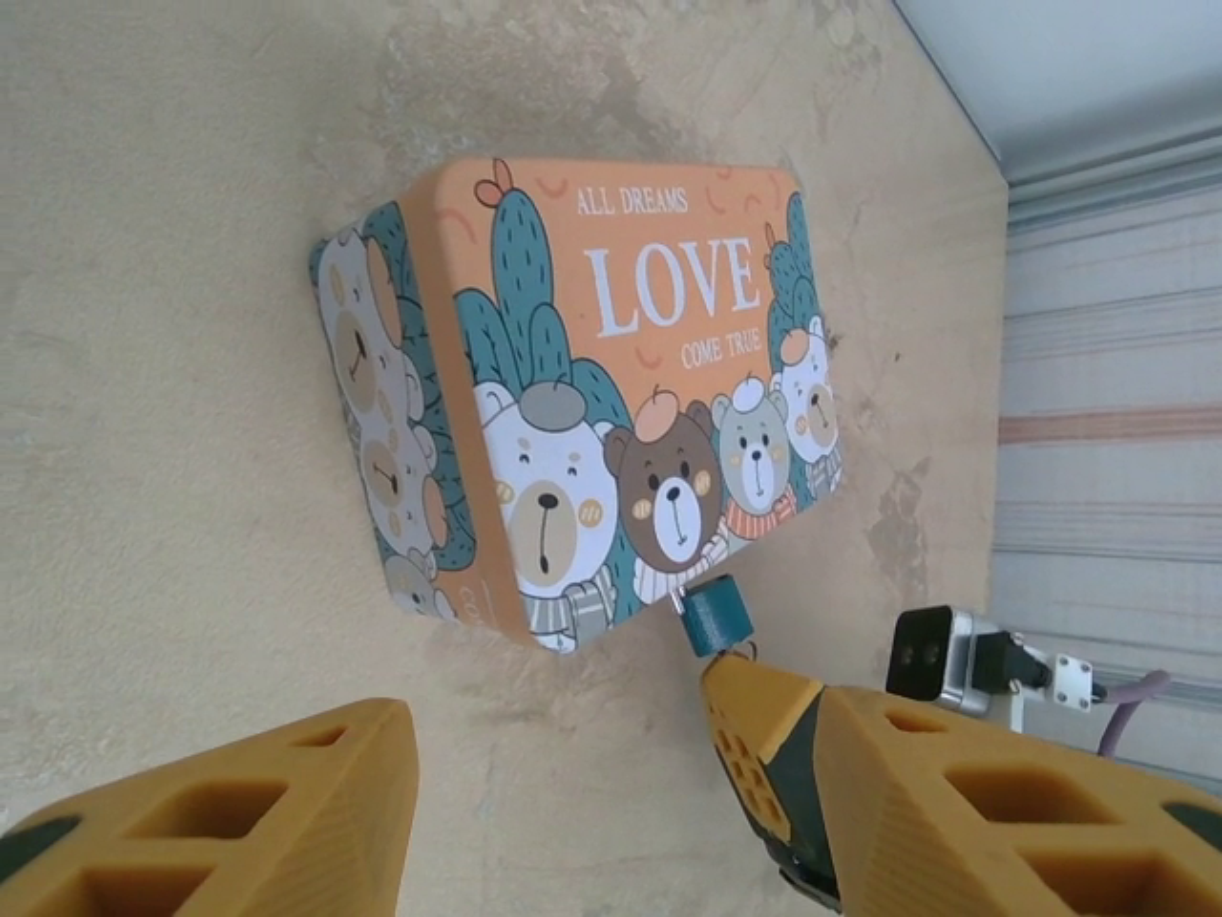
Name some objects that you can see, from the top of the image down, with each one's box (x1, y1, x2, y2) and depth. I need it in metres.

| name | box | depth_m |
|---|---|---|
| orange bear print box | [309, 160, 842, 651] | 0.201 |
| striped curtain | [991, 170, 1222, 791] | 0.657 |

